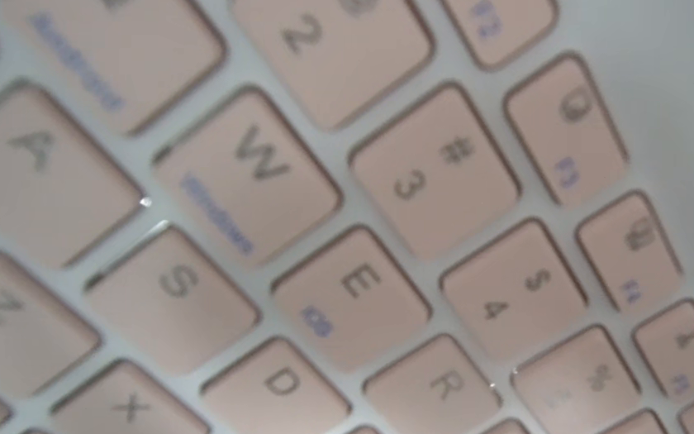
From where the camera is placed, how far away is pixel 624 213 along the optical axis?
0.192ft

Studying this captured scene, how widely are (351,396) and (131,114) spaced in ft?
0.124

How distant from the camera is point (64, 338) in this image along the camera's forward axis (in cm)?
7.5

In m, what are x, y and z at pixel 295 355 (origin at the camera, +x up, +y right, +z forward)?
(-0.016, -0.006, 0.071)

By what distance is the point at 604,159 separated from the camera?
0.187ft

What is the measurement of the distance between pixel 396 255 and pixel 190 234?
0.072 ft

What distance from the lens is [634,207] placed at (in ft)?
0.191

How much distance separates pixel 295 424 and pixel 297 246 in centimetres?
2.4

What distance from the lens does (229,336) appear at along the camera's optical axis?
0.071 metres

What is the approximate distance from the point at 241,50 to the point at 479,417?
49mm

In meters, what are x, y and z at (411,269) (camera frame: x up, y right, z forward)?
(-0.006, 0.008, 0.065)

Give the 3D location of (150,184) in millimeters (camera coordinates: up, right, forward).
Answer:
(2, -19, 66)

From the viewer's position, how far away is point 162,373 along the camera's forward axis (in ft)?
0.245

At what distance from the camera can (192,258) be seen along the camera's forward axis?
6.8 cm

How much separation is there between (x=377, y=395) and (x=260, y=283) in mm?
20

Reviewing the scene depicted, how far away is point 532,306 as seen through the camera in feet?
0.211

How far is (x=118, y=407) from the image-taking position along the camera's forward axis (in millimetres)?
78
